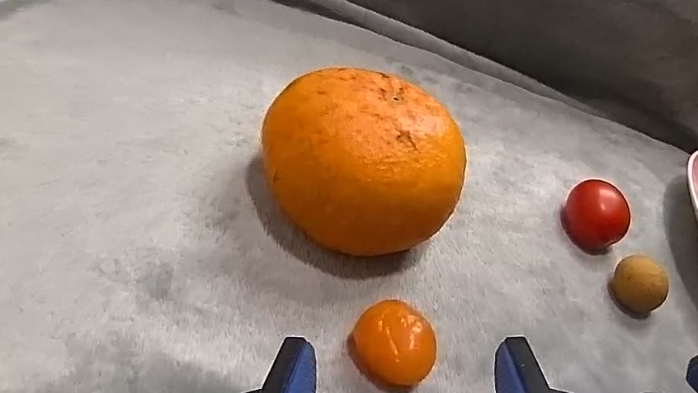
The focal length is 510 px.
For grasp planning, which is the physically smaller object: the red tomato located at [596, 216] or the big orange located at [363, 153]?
the red tomato

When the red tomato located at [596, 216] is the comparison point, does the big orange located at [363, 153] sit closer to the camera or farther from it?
closer

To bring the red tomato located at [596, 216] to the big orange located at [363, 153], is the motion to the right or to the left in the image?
left

